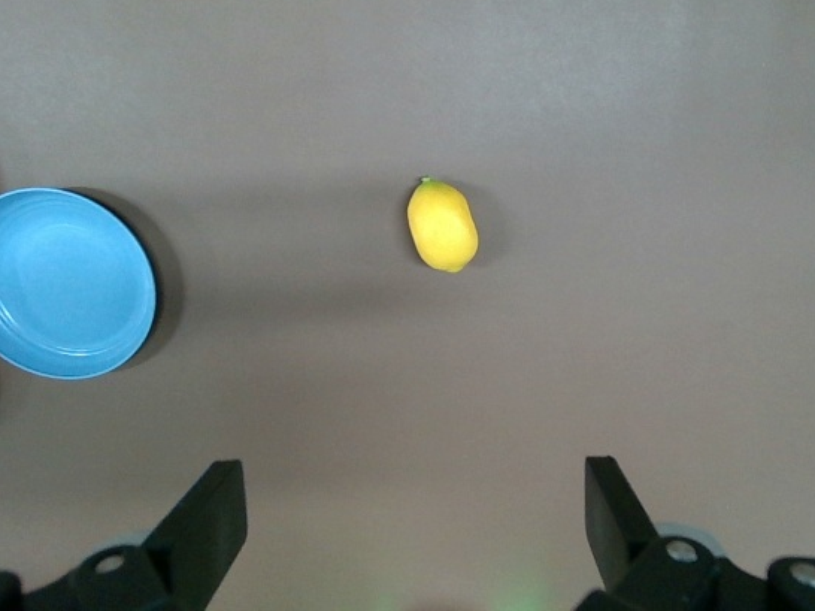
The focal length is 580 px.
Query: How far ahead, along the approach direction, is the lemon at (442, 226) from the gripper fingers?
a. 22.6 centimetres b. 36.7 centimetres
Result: b
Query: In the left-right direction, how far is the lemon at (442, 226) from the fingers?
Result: 0.4 centimetres right
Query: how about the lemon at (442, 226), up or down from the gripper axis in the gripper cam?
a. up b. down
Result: a
